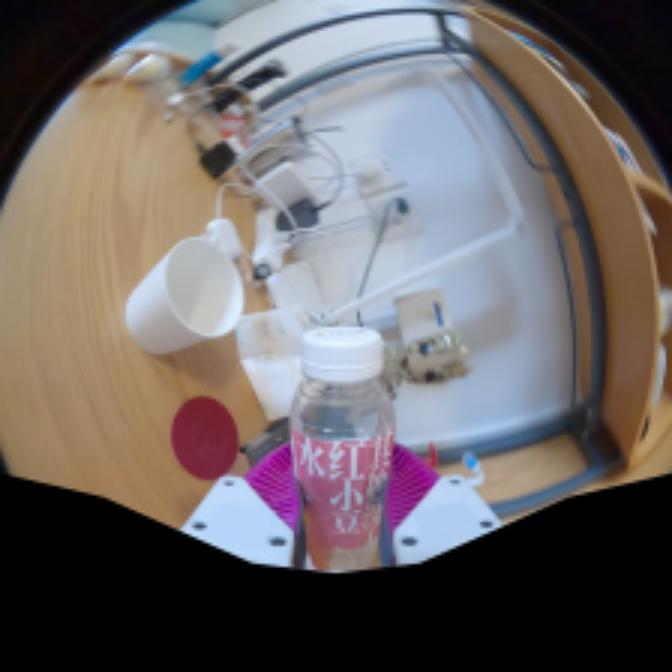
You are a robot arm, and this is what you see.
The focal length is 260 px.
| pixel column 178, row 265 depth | 176 mm |
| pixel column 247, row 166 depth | 338 mm |
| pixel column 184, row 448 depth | 196 mm |
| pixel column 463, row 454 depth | 430 mm |
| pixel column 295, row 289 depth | 409 mm |
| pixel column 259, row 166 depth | 337 mm |
